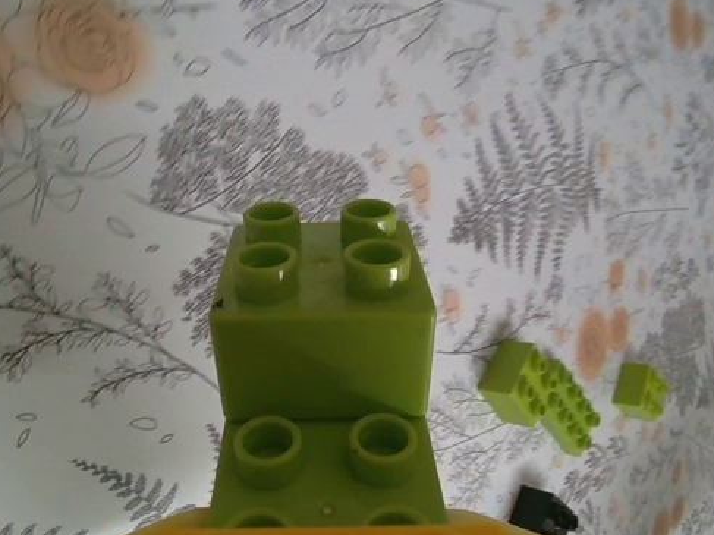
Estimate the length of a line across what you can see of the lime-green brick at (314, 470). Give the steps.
Real size ≈ 3.0 cm
Edges: (217, 473), (434, 467)
Apparent size = √((434 − 217)² + (473 − 467)²) = 217 px
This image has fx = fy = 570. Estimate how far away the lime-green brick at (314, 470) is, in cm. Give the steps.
Depth = focal length × real size ÷ apparent size = 570 × 3.0 ÷ 217 = 7.9 cm
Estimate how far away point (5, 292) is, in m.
0.15
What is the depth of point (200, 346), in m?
0.19
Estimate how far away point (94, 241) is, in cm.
16.2
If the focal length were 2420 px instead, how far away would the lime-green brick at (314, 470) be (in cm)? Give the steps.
Depth = focal length × real size ÷ apparent size = 2420 × 3.0 ÷ 217 = 33.5 cm
